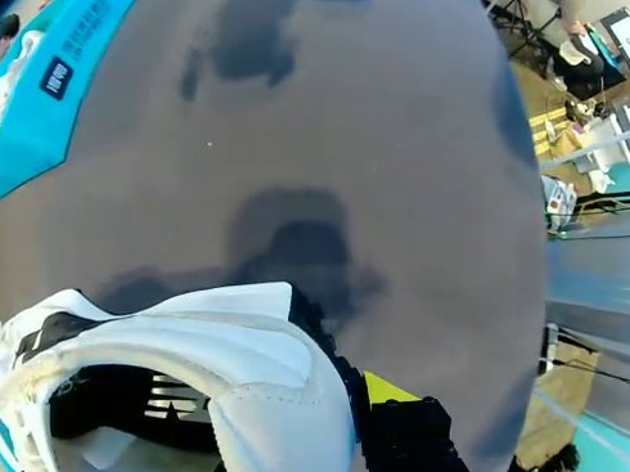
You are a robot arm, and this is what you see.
Q1. Out of the spot at (457, 162) and the spot at (238, 341), which one is the farther away? Reply in plain English.
A1. The spot at (457, 162) is the farther one.

